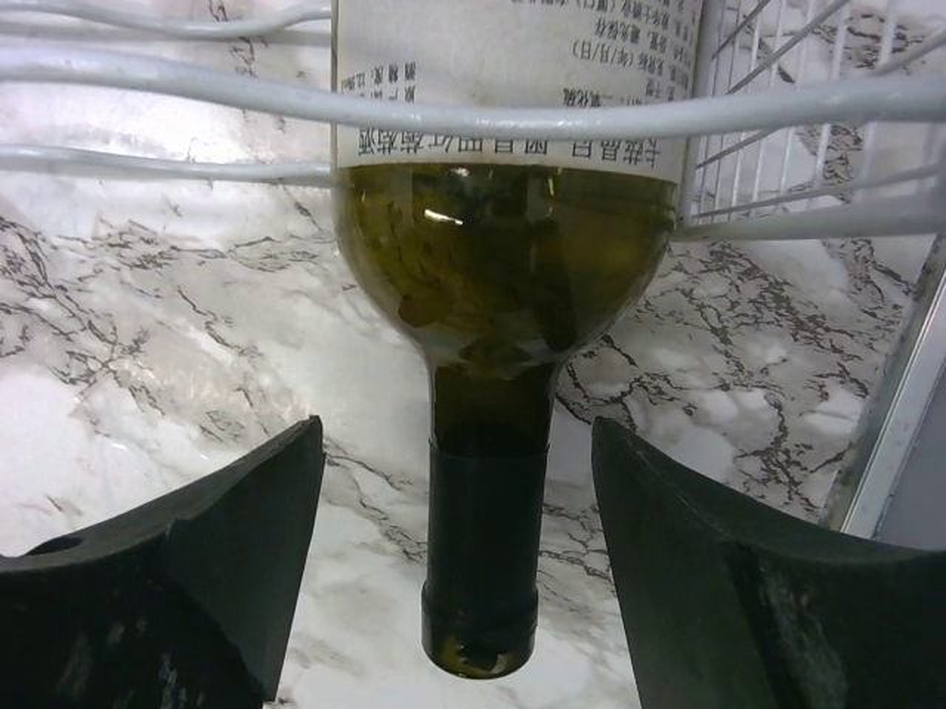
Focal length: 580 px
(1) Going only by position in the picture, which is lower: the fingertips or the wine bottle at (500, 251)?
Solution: The fingertips.
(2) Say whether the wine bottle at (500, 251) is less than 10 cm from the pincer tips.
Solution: Yes.
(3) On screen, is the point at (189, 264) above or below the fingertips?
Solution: Above.
